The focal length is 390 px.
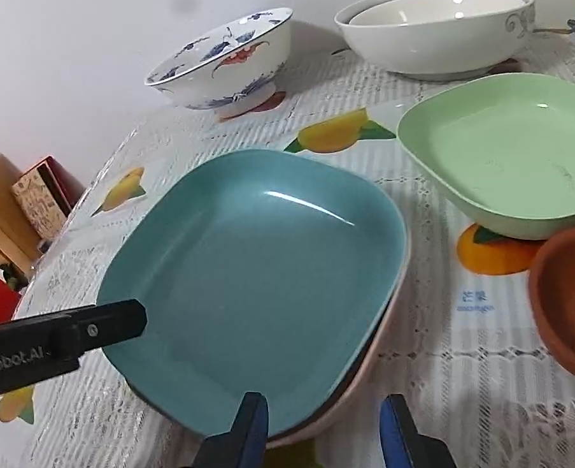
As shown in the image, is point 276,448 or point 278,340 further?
point 278,340

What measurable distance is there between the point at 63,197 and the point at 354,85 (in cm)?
66.2

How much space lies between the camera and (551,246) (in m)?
0.14

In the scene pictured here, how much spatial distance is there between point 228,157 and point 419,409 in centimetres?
17.4

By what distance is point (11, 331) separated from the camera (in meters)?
0.09

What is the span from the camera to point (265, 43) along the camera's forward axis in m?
0.36

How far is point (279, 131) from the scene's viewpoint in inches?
13.98

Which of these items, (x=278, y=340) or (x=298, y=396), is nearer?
(x=298, y=396)

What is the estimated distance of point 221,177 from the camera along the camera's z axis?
0.783 ft

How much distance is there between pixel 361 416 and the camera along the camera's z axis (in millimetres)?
149

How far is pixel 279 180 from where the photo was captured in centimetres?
23.0

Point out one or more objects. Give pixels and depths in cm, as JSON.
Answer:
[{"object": "green square plate", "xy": [526, 152], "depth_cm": 21.9}, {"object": "teal square plate", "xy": [259, 280], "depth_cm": 20.6}]

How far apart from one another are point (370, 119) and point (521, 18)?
16.2 centimetres

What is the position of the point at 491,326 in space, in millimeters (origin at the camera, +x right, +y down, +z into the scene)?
(90, 38, 153)

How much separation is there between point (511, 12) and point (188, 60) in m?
0.38

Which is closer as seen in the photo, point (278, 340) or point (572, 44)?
point (278, 340)

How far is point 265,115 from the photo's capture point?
0.40 metres

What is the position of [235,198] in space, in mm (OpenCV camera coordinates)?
(-32, -22, 241)
